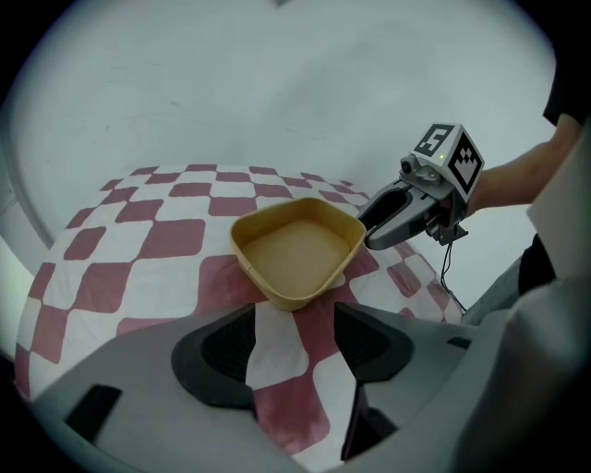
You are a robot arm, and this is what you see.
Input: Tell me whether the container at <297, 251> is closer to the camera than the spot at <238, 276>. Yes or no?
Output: No.
